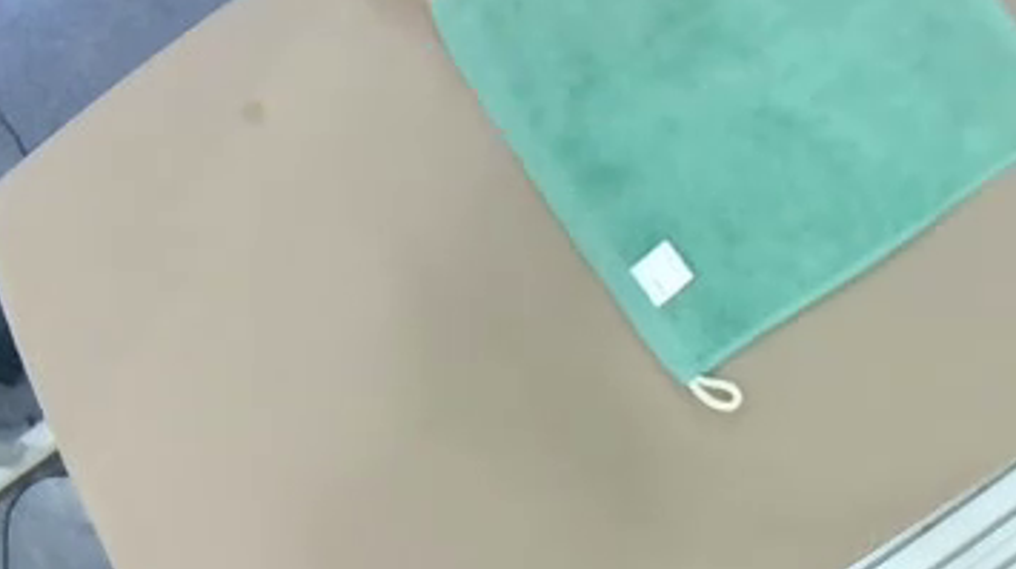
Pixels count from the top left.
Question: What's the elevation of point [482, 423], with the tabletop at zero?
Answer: Its height is 0.0 centimeters.

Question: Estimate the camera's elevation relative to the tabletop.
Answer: The camera is at 65.9 centimeters.

